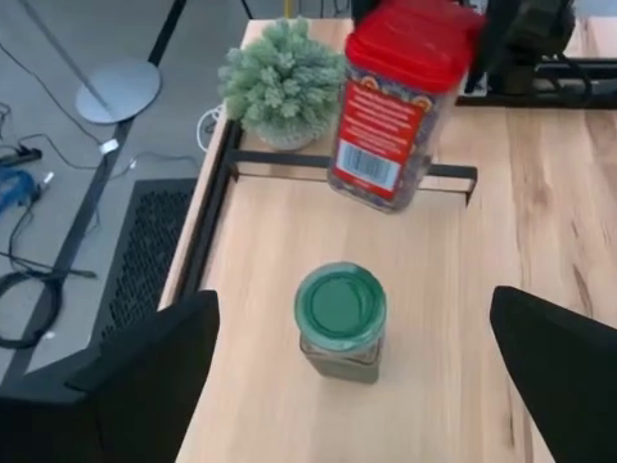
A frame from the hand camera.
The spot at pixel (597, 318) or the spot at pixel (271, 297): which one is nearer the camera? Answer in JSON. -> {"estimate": "spot at pixel (271, 297)"}
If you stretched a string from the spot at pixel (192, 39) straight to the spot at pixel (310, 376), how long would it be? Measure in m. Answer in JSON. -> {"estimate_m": 2.114}
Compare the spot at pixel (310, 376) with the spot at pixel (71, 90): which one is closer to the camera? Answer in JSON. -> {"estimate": "spot at pixel (310, 376)"}
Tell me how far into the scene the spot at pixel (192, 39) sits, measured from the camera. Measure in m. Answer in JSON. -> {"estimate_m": 2.042}
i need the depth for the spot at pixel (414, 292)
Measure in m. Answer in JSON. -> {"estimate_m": 0.304}
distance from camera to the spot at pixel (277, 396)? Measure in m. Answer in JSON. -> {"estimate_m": 0.284}
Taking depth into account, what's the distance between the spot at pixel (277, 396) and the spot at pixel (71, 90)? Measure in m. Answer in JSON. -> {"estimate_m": 2.137}
